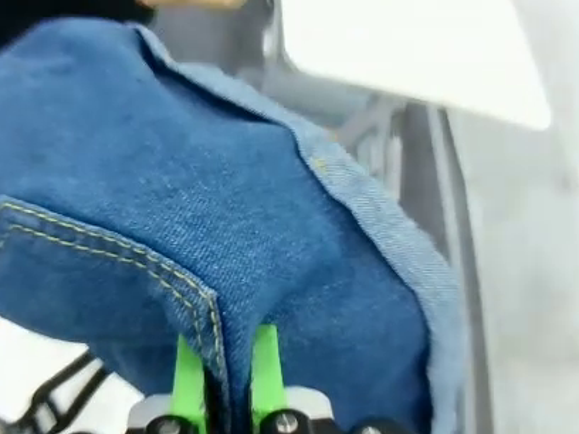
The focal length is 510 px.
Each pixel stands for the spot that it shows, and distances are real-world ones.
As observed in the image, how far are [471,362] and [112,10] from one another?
1.61 m

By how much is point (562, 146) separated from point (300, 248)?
5.342ft

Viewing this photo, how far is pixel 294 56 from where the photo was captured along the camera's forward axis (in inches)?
30.58

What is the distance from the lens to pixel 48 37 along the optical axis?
141 millimetres

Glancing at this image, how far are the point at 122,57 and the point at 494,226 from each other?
1810 mm

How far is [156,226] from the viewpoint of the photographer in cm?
12.1

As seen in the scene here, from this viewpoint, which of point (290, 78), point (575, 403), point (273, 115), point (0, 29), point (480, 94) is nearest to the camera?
point (273, 115)

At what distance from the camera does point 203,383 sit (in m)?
0.12

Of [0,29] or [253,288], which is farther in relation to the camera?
[0,29]

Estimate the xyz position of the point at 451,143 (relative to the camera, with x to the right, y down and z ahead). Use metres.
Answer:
(0.666, -0.300, 2.035)

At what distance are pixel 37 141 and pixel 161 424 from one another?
79 millimetres

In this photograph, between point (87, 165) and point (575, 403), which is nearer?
point (87, 165)

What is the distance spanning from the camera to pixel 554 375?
140.8 cm

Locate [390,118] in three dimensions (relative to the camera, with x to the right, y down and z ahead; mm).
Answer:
(393, -380, 1948)

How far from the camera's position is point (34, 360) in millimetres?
370

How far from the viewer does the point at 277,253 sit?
13.0cm

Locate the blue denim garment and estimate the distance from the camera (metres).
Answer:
(156,236), 0.120 metres

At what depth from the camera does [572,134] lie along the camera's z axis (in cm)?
145.3
